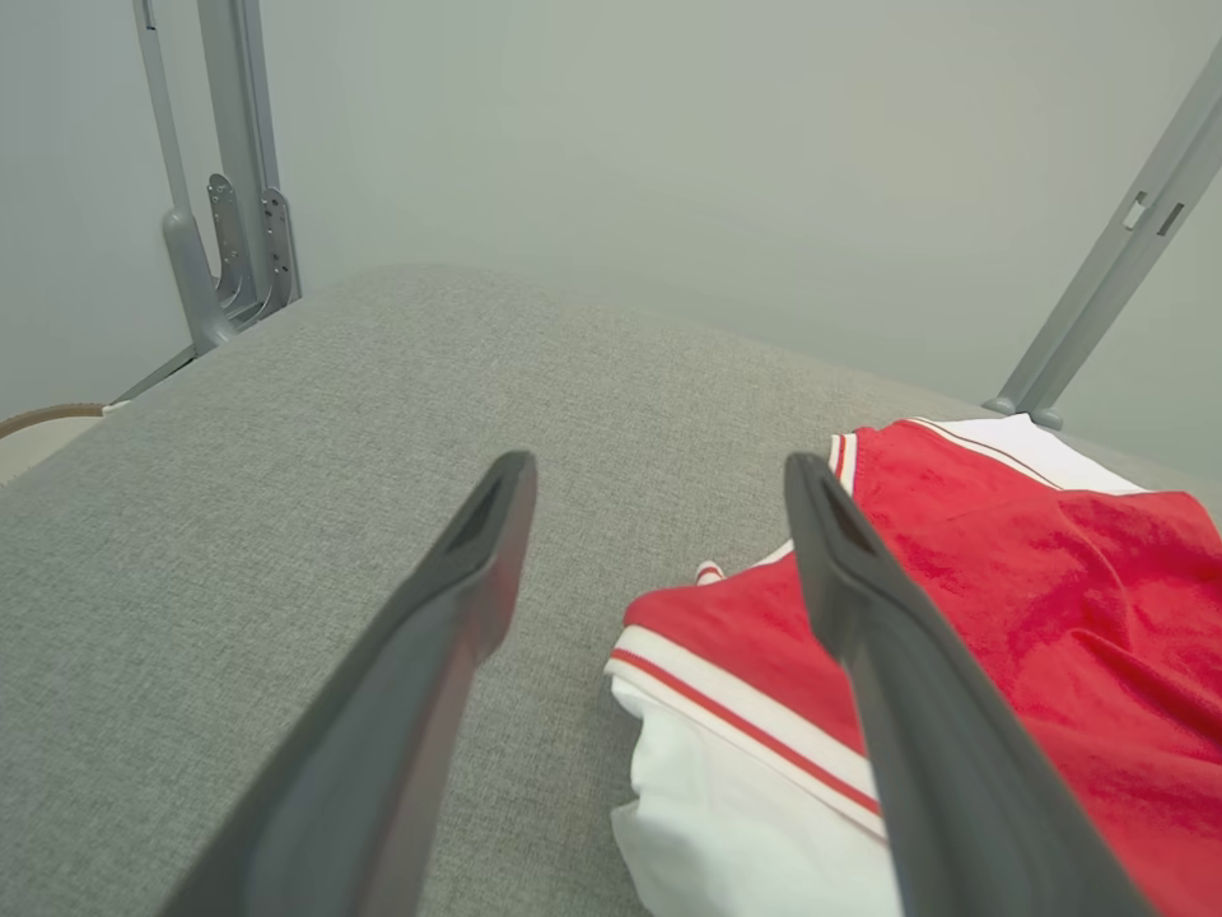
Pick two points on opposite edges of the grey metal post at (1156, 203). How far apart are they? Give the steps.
Actual size ≈ 6.0 cm
Endpoints: (1131, 187), (1184, 221)
Size in the image = √((1184 − 1131)² + (221 − 187)²) = 63 px
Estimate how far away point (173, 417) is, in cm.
27.7
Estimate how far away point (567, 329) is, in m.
0.40
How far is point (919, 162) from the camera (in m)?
0.60
